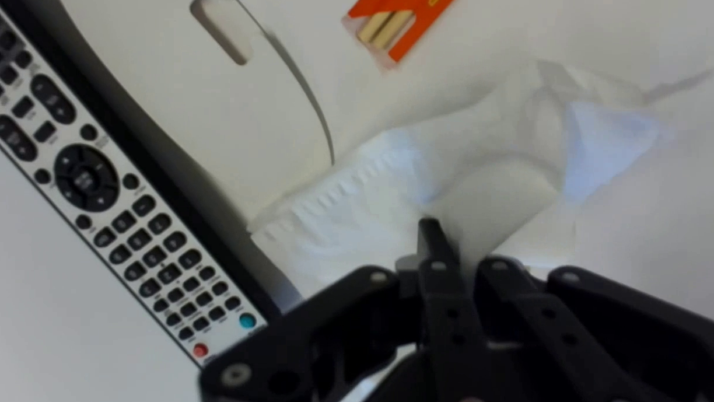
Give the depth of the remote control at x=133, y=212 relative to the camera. Around 18.9 centimeters.
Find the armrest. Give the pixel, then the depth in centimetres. I'd need a view that shows the armrest, and this one doesn't.
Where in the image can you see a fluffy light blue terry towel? There isn't a fluffy light blue terry towel in this view.
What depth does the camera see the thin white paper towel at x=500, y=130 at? Estimated at 15.4 centimeters.
